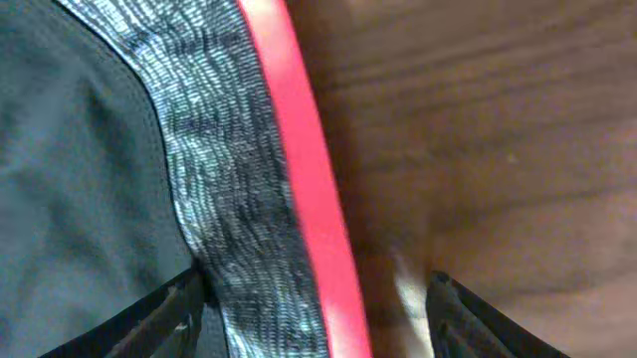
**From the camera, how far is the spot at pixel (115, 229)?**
approximately 0.113 m

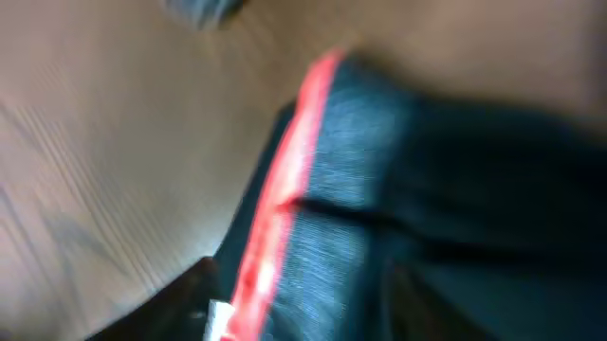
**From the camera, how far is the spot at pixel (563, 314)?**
approximately 0.162 m

